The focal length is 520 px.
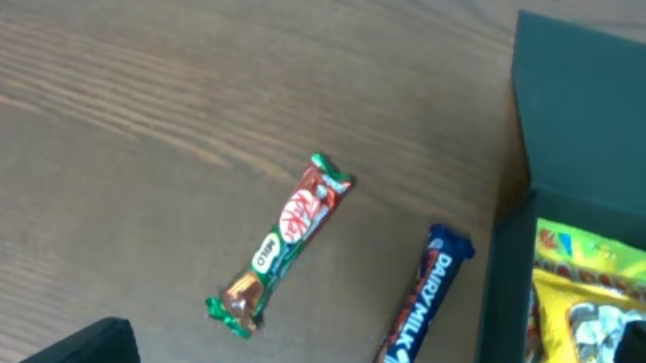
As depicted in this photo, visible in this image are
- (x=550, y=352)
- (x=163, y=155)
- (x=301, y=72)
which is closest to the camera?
(x=550, y=352)

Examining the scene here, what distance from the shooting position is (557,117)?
1.481ft

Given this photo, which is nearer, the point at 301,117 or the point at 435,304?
the point at 435,304

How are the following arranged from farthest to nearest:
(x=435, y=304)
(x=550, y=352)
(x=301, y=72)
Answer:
(x=301, y=72), (x=435, y=304), (x=550, y=352)

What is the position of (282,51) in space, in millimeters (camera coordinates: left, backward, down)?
(36, -472, -117)

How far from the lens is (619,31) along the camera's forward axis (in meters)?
0.500

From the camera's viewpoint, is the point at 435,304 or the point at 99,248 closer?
the point at 435,304

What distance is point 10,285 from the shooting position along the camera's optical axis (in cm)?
38.1

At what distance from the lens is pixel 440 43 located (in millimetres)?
483

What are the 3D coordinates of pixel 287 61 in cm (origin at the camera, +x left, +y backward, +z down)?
(3.1, -46.7, -10.8)

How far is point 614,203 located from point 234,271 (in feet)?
0.889

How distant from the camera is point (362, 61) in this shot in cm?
47.0

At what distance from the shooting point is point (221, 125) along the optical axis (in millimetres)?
438

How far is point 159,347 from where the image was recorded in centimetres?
36.6

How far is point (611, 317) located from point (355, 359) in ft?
0.566

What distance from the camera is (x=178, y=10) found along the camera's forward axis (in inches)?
19.16

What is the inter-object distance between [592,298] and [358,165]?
0.199 metres

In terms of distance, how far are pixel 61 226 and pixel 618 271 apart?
0.413 metres

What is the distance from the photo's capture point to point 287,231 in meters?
0.374

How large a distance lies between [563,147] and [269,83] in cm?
24.9

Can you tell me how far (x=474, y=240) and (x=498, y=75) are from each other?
167 mm

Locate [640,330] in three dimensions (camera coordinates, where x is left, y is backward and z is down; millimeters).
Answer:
(-54, -84, 26)

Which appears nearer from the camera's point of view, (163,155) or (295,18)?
(163,155)
